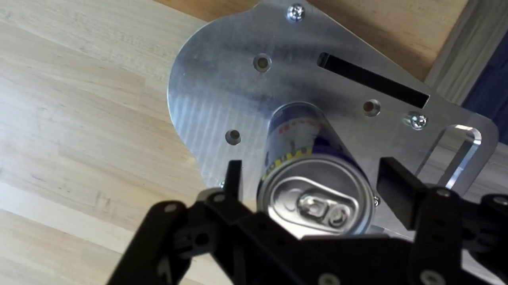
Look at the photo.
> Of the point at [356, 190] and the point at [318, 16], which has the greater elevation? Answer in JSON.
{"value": "point at [356, 190]"}
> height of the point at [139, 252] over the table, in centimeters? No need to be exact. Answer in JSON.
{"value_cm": 20}
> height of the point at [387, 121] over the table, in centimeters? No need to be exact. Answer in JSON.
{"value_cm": 2}
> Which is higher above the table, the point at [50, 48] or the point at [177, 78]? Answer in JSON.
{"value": "point at [177, 78]"}
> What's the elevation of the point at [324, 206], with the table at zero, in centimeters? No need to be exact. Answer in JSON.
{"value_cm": 15}
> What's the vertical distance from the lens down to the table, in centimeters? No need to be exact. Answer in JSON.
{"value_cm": 27}
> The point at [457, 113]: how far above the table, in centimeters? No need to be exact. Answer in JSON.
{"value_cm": 2}
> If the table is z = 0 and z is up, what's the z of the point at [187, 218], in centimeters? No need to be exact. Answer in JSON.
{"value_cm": 18}
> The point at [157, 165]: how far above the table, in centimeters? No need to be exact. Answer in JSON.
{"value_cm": 0}
